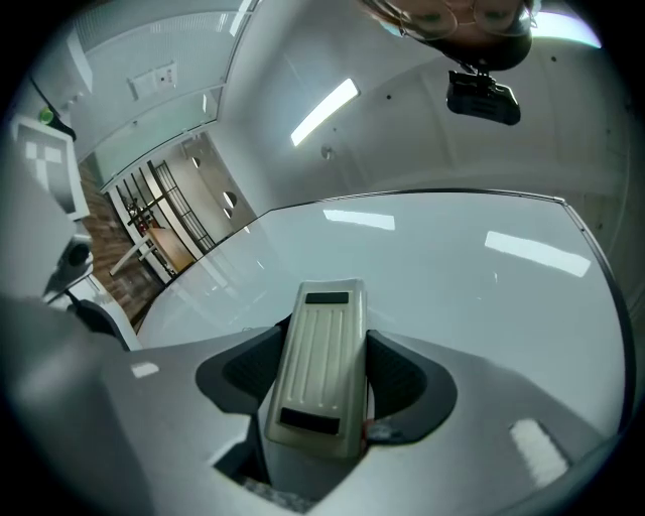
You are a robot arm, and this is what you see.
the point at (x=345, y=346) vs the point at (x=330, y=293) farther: the point at (x=330, y=293)
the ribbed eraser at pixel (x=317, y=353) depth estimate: 3.0 inches
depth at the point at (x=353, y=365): 2.8 inches
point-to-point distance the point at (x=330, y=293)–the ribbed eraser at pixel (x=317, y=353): 1.5 inches
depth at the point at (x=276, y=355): 3.2 inches
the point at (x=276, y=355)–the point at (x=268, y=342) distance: 0.6 inches
